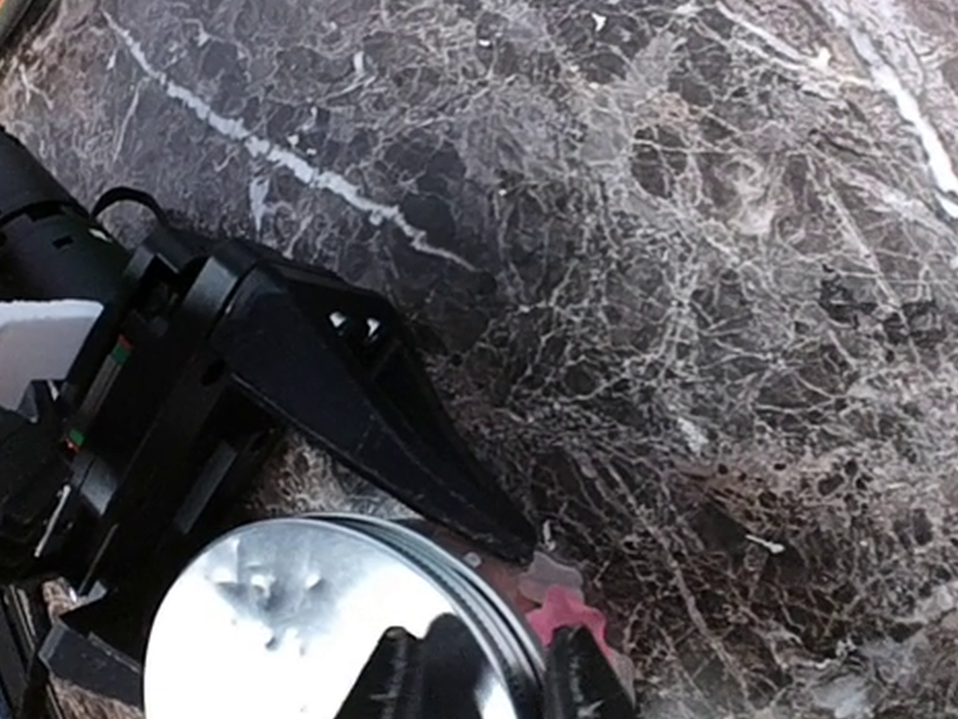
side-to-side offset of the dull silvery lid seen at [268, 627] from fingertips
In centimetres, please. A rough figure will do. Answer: 4 left
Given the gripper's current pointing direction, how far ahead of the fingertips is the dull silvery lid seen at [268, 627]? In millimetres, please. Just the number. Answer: 11
